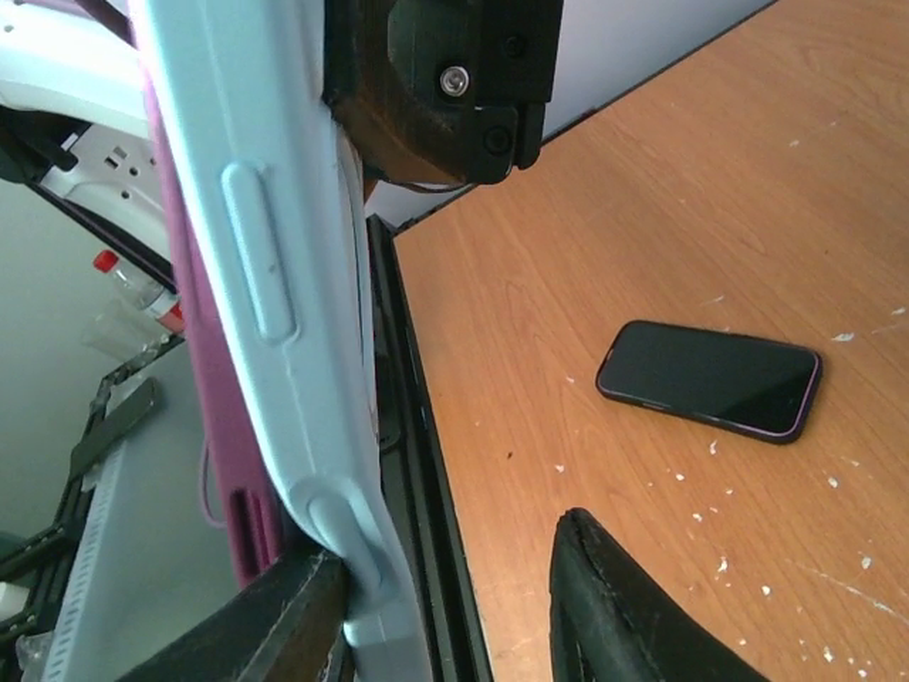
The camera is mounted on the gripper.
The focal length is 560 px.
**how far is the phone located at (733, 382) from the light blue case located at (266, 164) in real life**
41.3 cm.

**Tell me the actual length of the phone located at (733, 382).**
15.0 cm.

